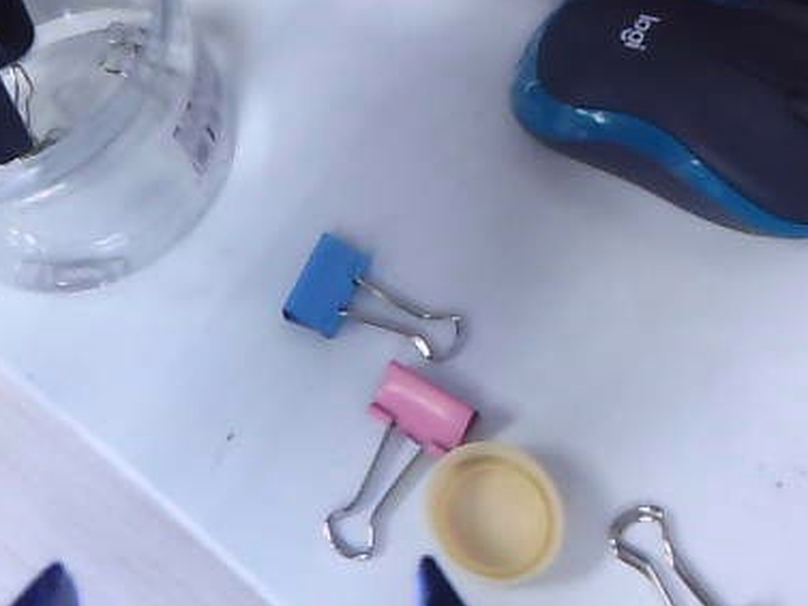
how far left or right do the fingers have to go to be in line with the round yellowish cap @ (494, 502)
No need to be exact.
It's 44 mm right.
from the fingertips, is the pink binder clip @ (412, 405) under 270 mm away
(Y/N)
Y
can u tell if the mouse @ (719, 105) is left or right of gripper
Right, no doubt.
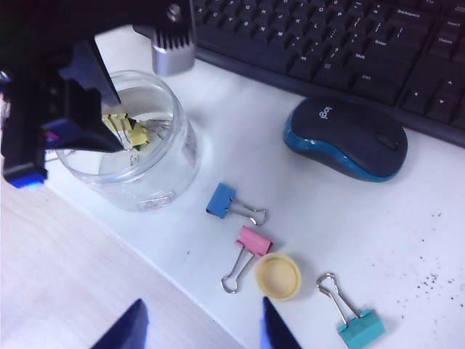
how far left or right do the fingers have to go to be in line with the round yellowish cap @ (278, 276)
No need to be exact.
It's 37 mm right.
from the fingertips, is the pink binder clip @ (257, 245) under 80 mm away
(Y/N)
N
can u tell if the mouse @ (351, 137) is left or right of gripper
Right, no doubt.
